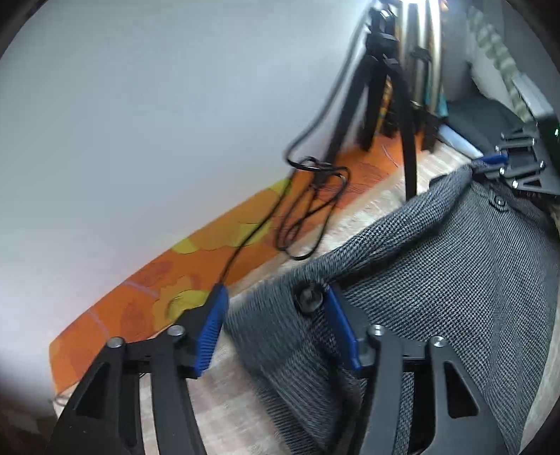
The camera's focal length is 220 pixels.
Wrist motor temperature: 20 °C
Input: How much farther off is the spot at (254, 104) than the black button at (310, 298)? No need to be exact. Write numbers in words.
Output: three centimetres
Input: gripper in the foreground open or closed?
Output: Open, fingers apart
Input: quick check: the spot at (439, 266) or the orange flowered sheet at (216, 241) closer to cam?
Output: the spot at (439, 266)
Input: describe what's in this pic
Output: A gripper with blue-tipped fingers is at the edge of a dark grey garment, with another gripper at the far end, a black cable and stand, and an orange floral cloth behind.
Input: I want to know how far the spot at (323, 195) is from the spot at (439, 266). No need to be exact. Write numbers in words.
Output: fourteen centimetres
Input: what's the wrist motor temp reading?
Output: 20 °C
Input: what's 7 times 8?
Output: 7 times 8 is 56.
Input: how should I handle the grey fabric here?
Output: Pinch it gently by the edge and move slowly so it doesn't snag or pull at the stitching.
